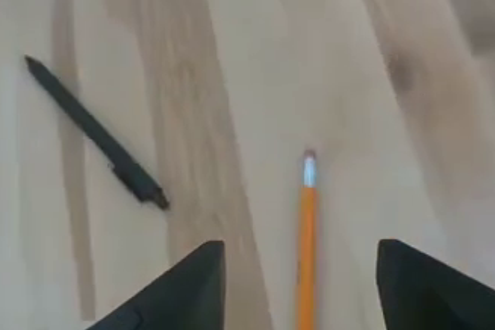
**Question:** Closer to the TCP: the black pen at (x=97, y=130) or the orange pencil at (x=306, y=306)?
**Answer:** The orange pencil

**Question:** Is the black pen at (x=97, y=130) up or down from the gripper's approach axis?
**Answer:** Down

